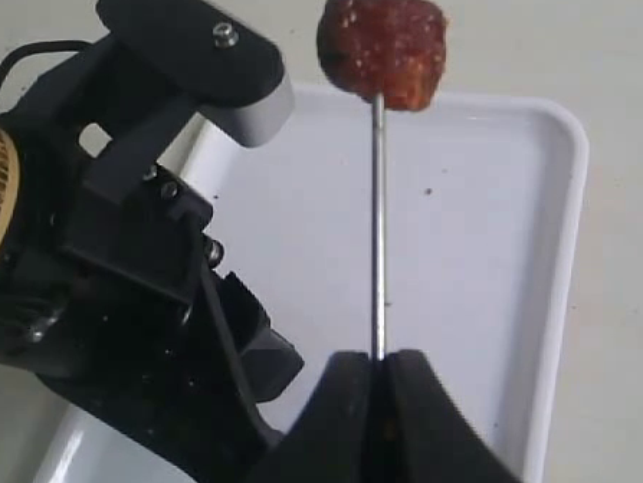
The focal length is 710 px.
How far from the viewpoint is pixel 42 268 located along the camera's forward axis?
175 millimetres

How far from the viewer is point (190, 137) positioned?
38.2 cm

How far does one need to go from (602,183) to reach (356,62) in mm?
225

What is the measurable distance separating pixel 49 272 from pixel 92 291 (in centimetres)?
1.2

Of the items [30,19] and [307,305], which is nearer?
[307,305]

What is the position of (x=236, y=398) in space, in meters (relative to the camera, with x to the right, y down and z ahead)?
(-0.022, 0.040, 0.187)

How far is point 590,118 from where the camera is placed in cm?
31.7

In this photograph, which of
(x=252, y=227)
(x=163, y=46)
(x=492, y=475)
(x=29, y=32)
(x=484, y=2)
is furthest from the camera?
(x=29, y=32)

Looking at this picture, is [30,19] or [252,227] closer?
[252,227]

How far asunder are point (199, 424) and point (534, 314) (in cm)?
14.6

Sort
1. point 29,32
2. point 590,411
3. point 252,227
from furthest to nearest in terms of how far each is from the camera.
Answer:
point 29,32
point 252,227
point 590,411

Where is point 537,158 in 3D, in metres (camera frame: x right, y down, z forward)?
(0.097, -0.037, 0.313)

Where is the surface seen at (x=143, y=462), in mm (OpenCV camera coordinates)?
(-72, 89, 300)

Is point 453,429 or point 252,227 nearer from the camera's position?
point 453,429

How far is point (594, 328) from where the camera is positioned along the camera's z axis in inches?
10.71

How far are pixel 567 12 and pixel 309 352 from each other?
8.44 inches

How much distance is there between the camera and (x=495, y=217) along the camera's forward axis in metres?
0.306

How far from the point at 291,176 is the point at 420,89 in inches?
9.58

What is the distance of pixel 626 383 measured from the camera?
0.259 m

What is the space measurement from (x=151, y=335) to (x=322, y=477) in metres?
0.122

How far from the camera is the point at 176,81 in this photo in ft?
0.575

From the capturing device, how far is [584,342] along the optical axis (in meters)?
0.270

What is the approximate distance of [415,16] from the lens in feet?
0.352
